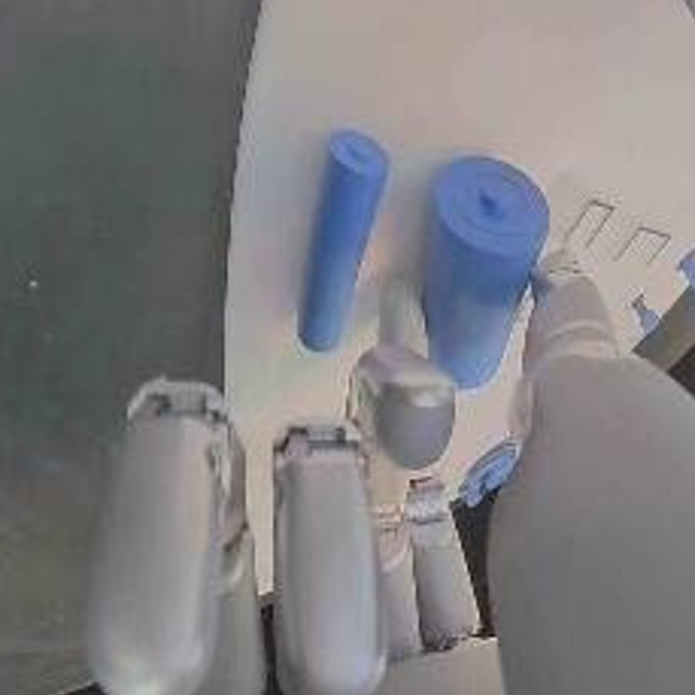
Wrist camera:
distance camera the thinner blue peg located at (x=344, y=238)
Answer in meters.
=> 0.094
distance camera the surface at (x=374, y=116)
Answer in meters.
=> 0.092
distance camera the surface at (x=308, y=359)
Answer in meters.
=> 0.144
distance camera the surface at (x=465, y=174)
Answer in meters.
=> 0.105
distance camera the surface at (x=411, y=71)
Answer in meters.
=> 0.087
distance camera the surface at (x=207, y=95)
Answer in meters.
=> 0.081
